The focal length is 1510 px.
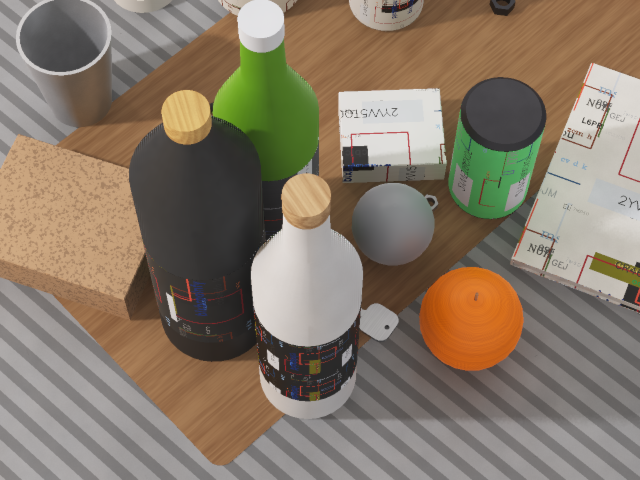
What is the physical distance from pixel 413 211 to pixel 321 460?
206 mm

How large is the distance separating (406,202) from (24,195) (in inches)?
12.05

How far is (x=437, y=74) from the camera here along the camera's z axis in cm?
130.9

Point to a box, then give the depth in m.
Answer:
[70,227], 1.196 m

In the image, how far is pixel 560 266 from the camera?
3.991 ft

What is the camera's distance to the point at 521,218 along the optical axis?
1.249 m

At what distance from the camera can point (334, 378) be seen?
3.631 ft

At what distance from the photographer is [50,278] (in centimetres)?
118.4

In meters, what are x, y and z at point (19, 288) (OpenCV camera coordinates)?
(-0.243, 0.039, 1.219)

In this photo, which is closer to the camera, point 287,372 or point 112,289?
point 287,372

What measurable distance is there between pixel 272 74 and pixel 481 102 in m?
0.214

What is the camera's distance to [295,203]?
0.914m

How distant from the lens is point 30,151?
1227 millimetres

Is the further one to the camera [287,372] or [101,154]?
[101,154]

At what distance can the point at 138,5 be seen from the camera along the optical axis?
4.355 ft

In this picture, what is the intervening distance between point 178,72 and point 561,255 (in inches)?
14.43

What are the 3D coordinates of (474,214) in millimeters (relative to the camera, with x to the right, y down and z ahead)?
(127, -21, 1241)

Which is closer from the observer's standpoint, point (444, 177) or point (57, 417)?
point (57, 417)

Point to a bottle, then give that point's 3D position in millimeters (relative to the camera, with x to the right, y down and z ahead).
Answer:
(200,226), at (-78, -9, 981)
